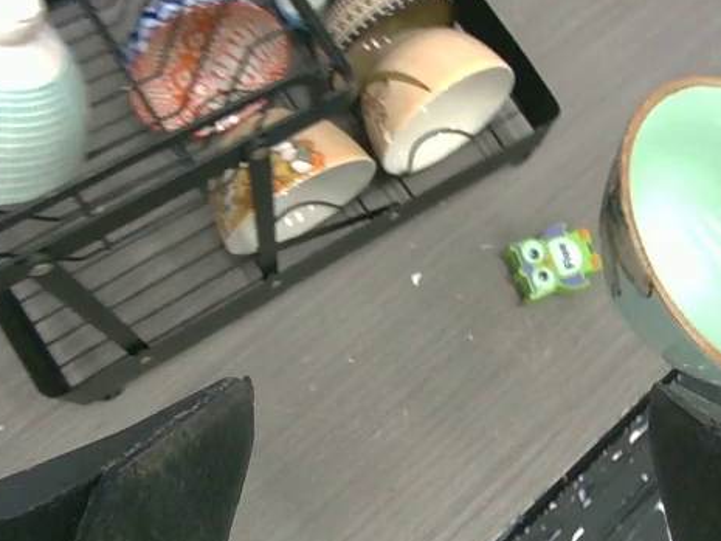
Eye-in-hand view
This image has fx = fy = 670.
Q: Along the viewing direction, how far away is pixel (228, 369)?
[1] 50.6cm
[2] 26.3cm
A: 1
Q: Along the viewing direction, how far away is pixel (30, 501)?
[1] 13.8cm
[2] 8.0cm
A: 2
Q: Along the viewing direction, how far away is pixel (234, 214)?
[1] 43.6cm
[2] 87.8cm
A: 1
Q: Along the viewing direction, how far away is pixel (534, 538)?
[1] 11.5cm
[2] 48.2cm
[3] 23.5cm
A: 2
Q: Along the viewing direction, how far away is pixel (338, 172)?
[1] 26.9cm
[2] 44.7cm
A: 2
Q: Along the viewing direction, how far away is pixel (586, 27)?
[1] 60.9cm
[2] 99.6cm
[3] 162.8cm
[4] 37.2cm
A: 1
